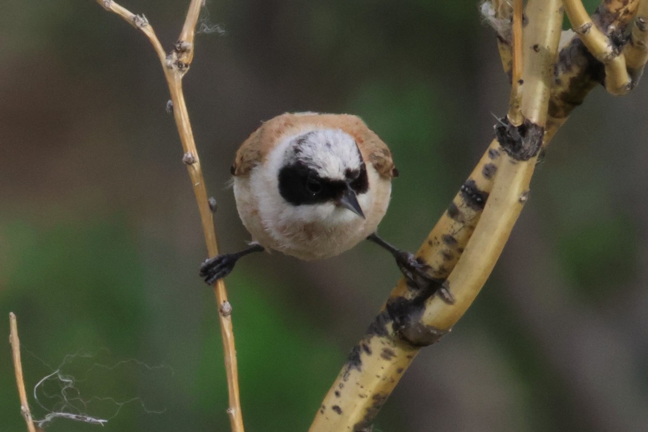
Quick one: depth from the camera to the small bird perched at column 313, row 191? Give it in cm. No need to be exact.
32
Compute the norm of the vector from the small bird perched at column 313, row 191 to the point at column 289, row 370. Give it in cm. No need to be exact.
13
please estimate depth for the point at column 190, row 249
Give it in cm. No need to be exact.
43
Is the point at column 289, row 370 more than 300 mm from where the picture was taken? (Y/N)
Y.
